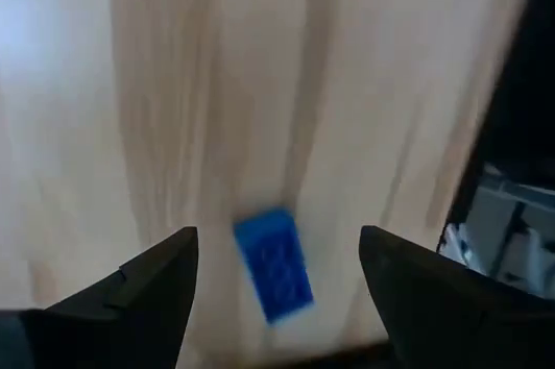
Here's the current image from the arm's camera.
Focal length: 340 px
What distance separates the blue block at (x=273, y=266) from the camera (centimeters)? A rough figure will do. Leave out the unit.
20
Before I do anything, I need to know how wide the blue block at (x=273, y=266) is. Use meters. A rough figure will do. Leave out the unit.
0.03
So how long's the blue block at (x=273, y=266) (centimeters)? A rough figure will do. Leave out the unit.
7
